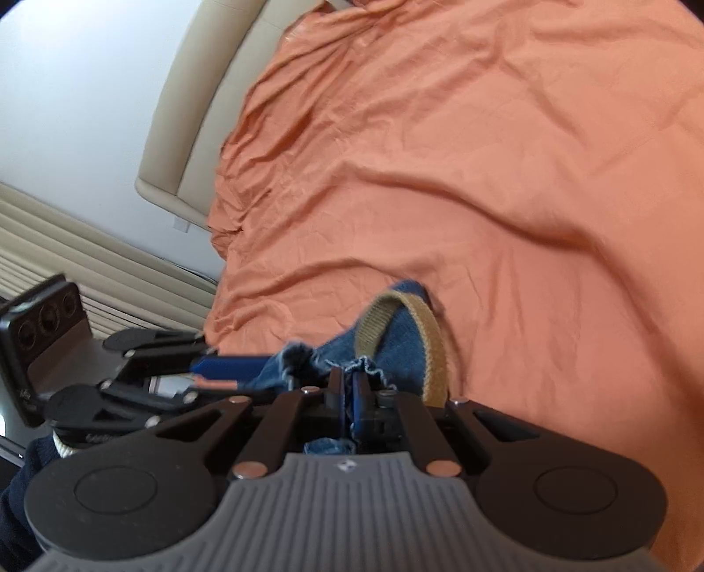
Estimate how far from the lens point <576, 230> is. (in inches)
Estimated at 4.5 in.

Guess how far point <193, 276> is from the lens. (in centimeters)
Roughly 180.7 cm from the viewpoint.

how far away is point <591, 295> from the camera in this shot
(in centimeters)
Approximately 10.9 cm.

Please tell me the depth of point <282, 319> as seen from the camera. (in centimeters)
It's roughly 42.5 cm from the lens.

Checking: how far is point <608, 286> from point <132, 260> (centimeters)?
They're about 200.0 cm apart.

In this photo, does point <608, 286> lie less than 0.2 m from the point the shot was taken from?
Yes.

